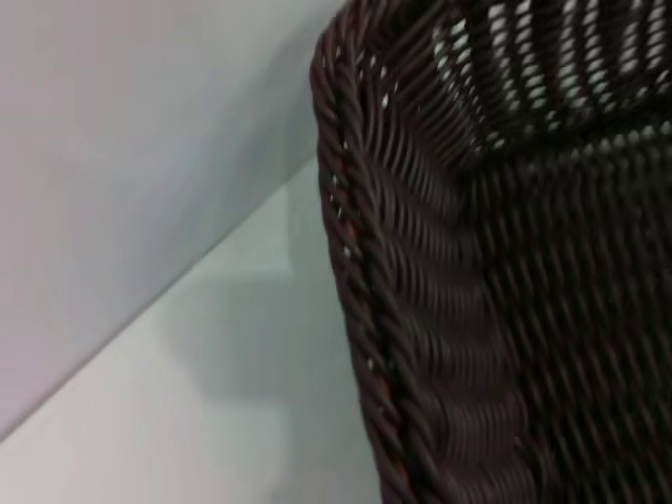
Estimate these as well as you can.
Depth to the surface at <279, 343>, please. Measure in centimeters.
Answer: 29.4
